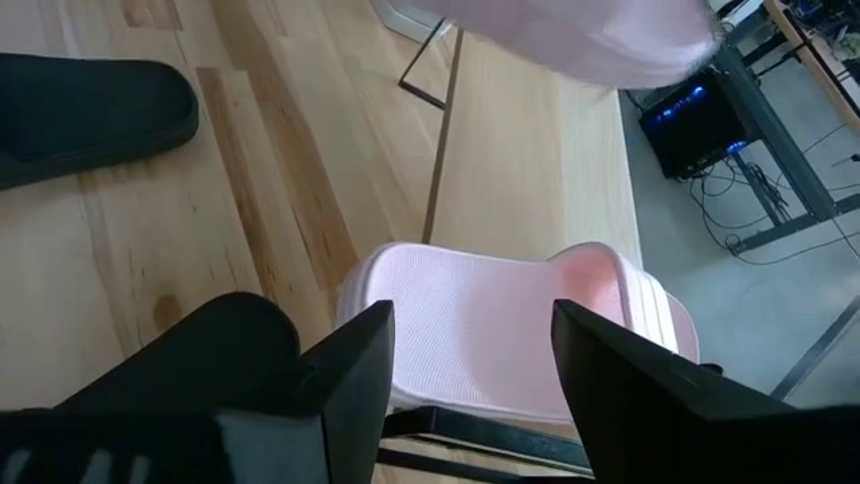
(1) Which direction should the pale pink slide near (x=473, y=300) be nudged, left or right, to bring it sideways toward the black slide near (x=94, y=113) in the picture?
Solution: Left.
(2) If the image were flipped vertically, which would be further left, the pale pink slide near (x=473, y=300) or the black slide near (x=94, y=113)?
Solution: The black slide.
